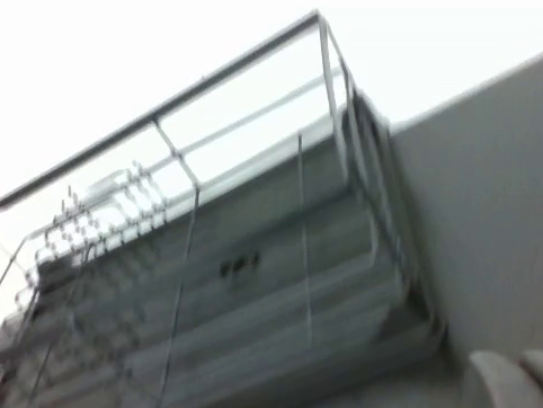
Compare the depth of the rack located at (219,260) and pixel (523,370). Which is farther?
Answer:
The rack located at (219,260).
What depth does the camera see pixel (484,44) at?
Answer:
63.0 cm.
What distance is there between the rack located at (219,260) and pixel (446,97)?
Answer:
35.1 cm.
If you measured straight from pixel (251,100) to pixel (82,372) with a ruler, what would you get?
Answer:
30.1 cm.
